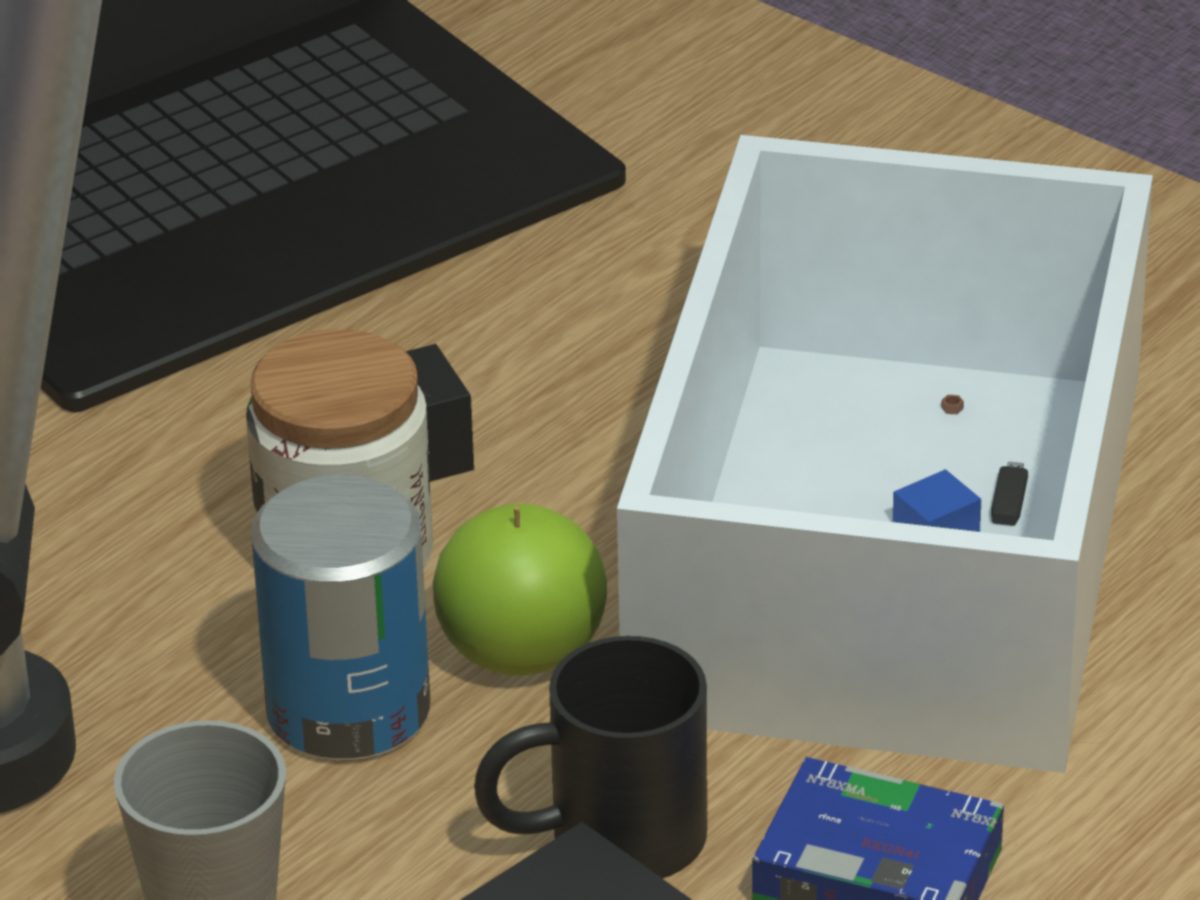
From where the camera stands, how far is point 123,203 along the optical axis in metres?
2.285

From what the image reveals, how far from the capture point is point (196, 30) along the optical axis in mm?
2390

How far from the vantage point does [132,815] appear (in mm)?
1790

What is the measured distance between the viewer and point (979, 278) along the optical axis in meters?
2.137

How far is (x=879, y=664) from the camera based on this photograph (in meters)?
1.918

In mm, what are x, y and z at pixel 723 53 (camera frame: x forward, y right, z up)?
(2414, 68, 218)

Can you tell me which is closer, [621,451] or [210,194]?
[621,451]

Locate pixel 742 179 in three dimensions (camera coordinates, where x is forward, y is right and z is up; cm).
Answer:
(209.8, 6.8, 13.0)

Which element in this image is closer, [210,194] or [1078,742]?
[1078,742]

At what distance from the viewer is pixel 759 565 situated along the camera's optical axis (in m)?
1.899

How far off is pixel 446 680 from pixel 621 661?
0.427 ft

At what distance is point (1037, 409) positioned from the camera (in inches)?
84.37

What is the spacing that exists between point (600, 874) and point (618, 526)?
0.160 meters

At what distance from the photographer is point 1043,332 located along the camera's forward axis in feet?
7.048

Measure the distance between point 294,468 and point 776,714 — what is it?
0.246 meters

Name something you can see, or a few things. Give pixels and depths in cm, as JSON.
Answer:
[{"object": "plug", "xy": [1009, 494], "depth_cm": 207.7}, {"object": "laptop", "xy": [283, 176], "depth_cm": 230.3}]

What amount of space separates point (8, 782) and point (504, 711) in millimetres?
226

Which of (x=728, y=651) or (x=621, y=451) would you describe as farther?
(x=621, y=451)
